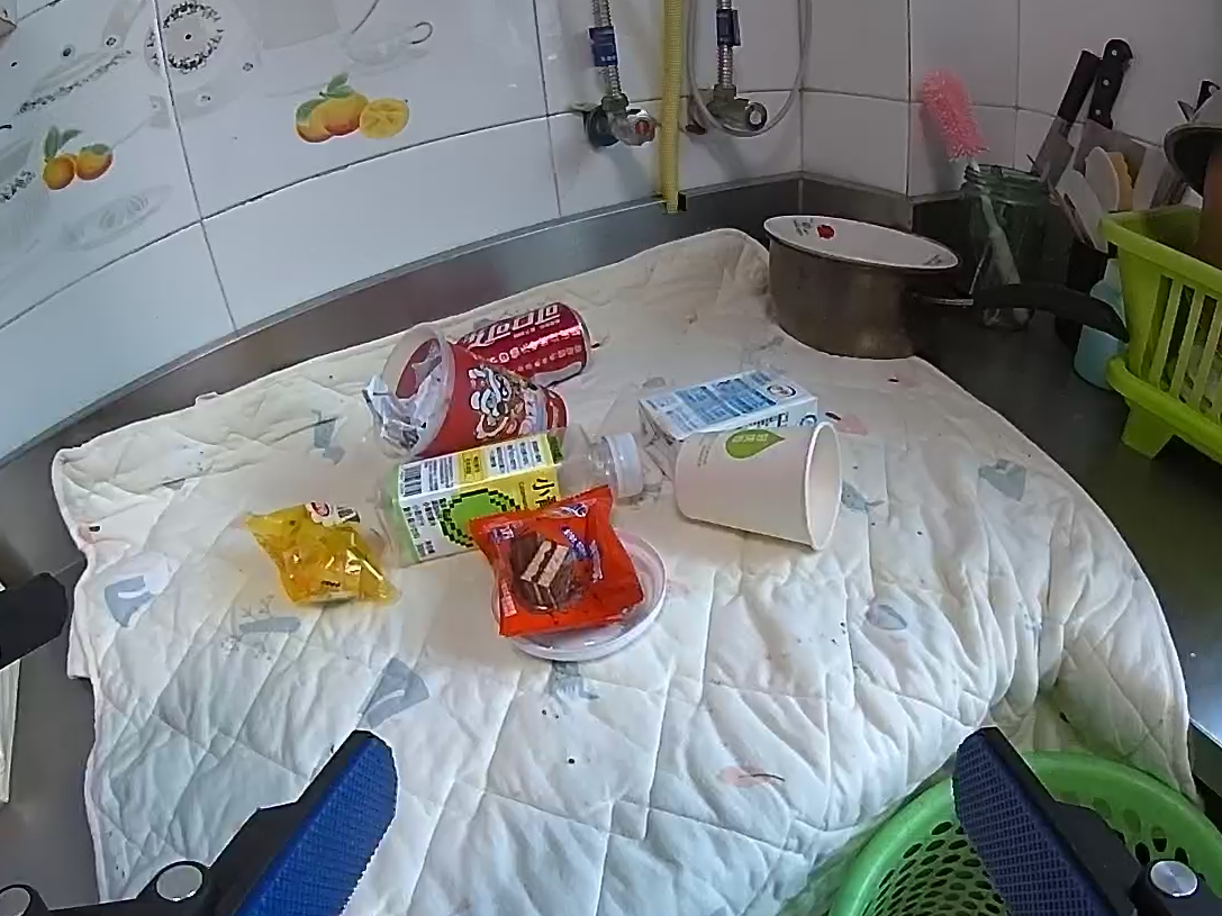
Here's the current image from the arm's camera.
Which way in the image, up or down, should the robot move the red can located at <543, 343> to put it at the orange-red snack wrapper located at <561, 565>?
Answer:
Down
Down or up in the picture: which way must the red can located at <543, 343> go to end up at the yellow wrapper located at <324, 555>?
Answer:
Down
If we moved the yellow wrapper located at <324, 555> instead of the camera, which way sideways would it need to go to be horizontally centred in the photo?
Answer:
Right
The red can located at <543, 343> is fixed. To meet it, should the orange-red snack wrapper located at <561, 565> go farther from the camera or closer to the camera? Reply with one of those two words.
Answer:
Farther
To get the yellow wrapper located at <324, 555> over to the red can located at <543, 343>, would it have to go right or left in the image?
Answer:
Right
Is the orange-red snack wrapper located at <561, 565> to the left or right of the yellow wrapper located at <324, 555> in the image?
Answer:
Right
